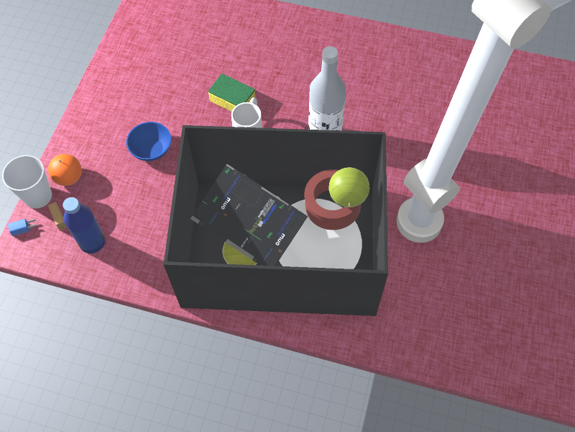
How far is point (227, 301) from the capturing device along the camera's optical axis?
1443 millimetres

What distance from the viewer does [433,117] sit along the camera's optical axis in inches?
66.99

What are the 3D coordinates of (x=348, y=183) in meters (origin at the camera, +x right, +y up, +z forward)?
(0.115, 0.061, 1.361)

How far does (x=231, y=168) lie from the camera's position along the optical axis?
141.3 centimetres

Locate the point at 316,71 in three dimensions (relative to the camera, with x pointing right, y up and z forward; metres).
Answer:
(0.071, 0.351, 1.768)

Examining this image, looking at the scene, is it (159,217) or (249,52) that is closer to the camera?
(159,217)

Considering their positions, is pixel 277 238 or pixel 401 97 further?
pixel 401 97

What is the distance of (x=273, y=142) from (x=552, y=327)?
67.4cm

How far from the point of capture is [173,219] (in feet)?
4.409

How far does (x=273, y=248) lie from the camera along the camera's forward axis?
1392 mm

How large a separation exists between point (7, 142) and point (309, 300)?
5.260 ft

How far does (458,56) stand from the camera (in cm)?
178.5

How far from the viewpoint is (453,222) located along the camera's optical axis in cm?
157.4

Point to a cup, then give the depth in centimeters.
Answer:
(26, 177), 159.2 centimeters

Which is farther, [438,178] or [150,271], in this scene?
[150,271]

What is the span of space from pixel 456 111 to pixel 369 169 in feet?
1.164

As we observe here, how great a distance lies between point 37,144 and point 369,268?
1524 mm

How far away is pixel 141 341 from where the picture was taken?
2224mm

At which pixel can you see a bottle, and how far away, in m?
(327, 95), 1.483 m
